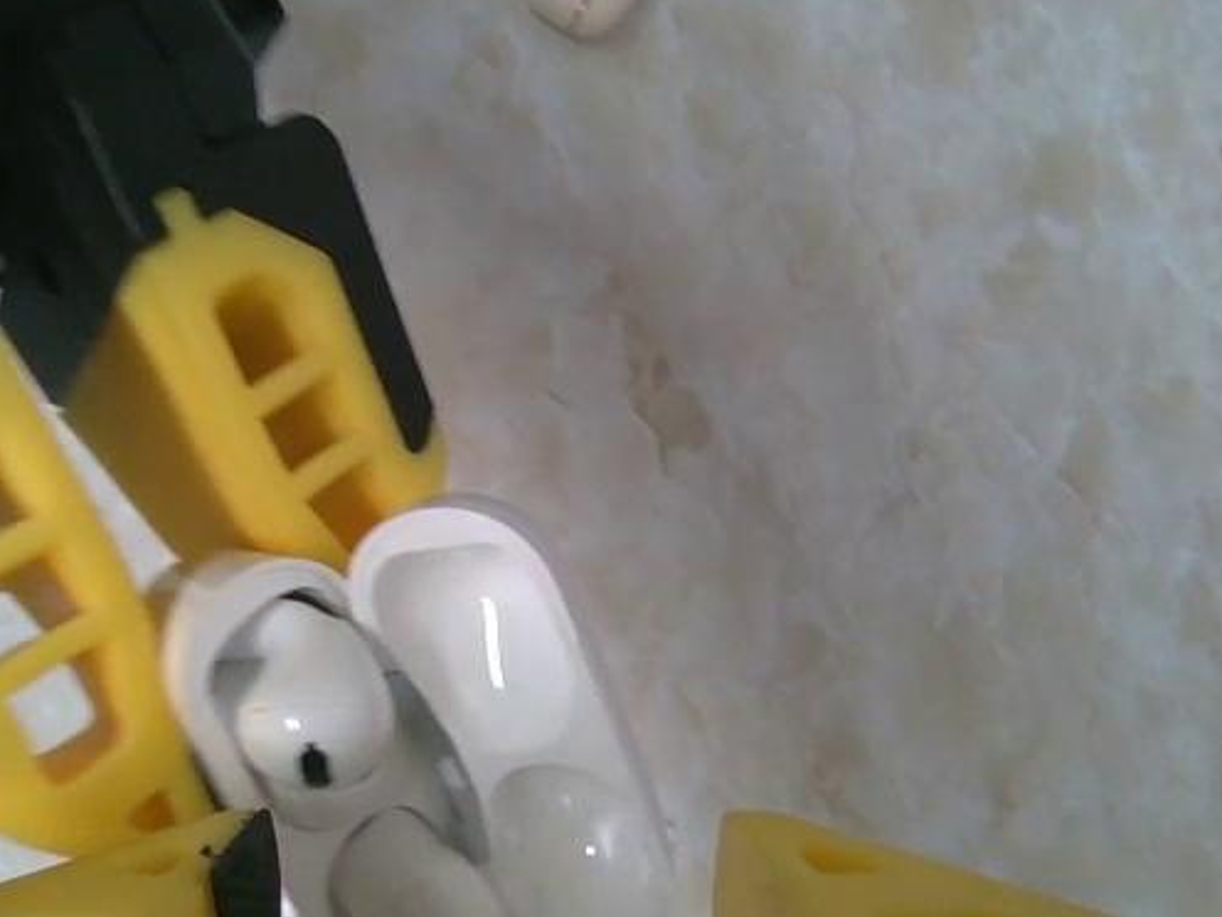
**Which way must the earbud located at (311, 718) move to reach the charging case located at (516, 760), left or right?**
right

**is the earbud located at (311, 718) less than 2.9 cm across
Answer yes or no.**
yes

